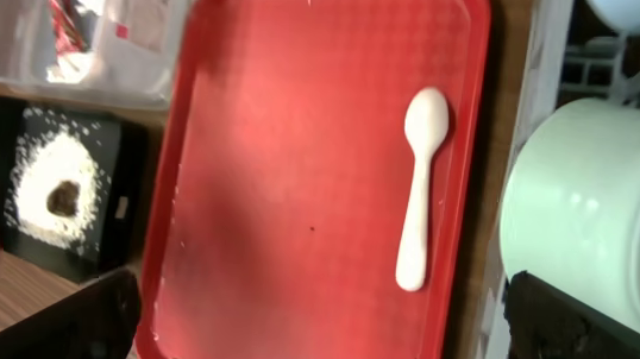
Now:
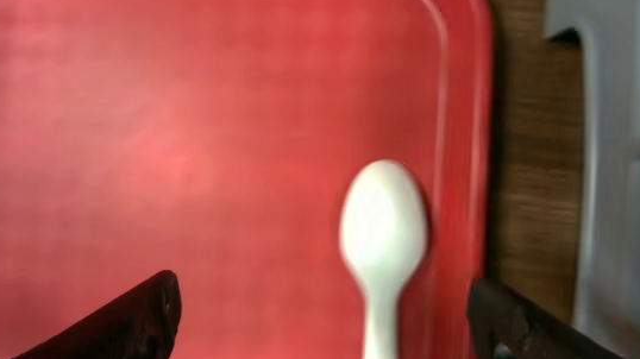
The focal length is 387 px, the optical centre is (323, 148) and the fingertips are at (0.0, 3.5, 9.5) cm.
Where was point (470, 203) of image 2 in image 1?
[471, 105]
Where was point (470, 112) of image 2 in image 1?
[476, 59]
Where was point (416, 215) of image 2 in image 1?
[444, 113]
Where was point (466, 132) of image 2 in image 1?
[473, 69]
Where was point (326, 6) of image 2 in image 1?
[408, 9]
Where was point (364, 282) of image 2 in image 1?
[413, 149]
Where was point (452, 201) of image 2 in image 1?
[465, 105]
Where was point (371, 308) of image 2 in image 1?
[416, 162]
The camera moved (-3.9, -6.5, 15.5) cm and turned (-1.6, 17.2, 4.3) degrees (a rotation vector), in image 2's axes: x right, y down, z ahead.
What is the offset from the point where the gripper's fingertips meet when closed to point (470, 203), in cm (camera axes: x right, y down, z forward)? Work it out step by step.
Same point in image 1: (471, 105)
Lens distortion: small
With the camera's turn undone = (471, 105) rotated by (1.6, -17.2, -4.3) degrees = (345, 91)
Parallax in x = 345 - 470 = -125 px
Pixels from centre = 345 - 323 = 22 px
Depth = (focal length * move right - pixels from centre * move ahead) / parallax = (387 * (-3.9) - 22 * 15.5) / (-125) = (-1509.3 - 341) / (-125) = -1850.3 / (-125) = 14.8 cm
Right of the camera = (x - centre x) * depth / focal length = (470 - 323) * 14.8 / 387 = 5.6 cm
Down from the camera = (y - centre y) * depth / focal length = (203 - 148) * 14.8 / 387 = 2.1 cm
From the fingertips = (right, down, depth) - fingertips = (5.6, 2.1, 14.8) - (0.0, 3.5, 9.5) = (5.6, -1.4, 5.3) cm
Is that point where the fingertips would close? no
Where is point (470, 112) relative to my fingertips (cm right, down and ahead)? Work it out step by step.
Same point in image 1: (476, 59)
Lens distortion: small
With the camera's turn undone = (476, 59) rotated by (1.6, -17.2, -4.3) degrees = (346, 47)
Parallax in x = 346 - 470 = -124 px
Pixels from centre = 346 - 323 = 23 px
Depth = (focal length * move right - pixels from centre * move ahead) / parallax = (387 * (-3.9) - 23 * 15.5) / (-124) = (-1509.3 - 356.5) / (-124) = -1865.8 / (-124) = 15.0 cm
Right of the camera = (x - centre x) * depth / focal length = (470 - 323) * 15.0 / 387 = 5.7 cm
Down from the camera = (y - centre y) * depth / focal length = (112 - 148) * 15.0 / 387 = -1.4 cm
From the fingertips = (right, down, depth) - fingertips = (5.7, -1.4, 15.0) - (0.0, 3.5, 9.5) = (5.7, -4.9, 5.5) cm
Is that point where the fingertips would close? no
